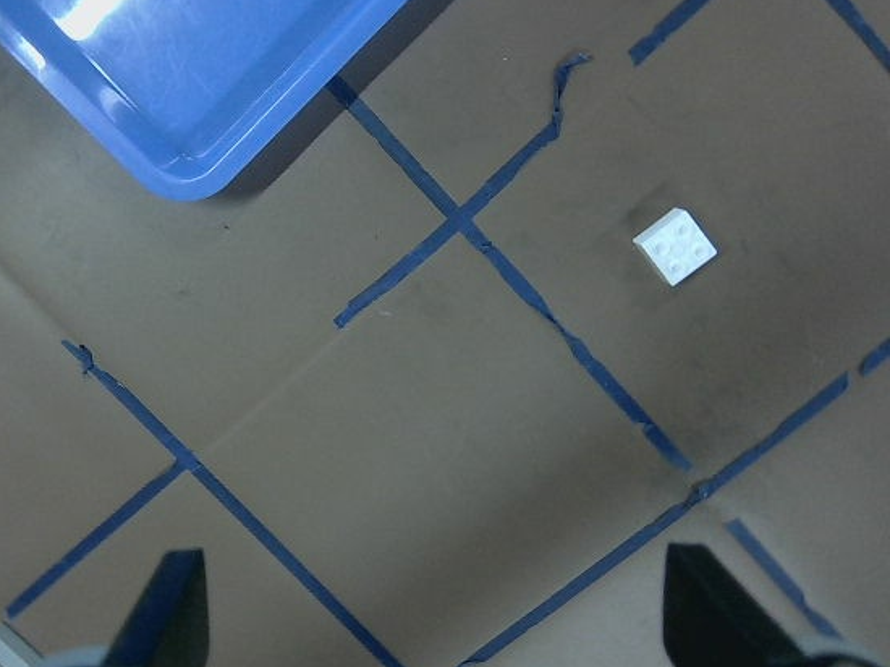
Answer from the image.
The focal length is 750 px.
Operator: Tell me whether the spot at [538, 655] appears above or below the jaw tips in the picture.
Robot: Below.
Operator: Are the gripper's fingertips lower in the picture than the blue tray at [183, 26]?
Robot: Yes.
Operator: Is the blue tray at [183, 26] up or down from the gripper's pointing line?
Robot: Up.
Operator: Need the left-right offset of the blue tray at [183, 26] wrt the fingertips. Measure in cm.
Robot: 12.8 cm left.
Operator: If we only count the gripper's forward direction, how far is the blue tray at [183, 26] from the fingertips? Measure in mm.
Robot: 312 mm.
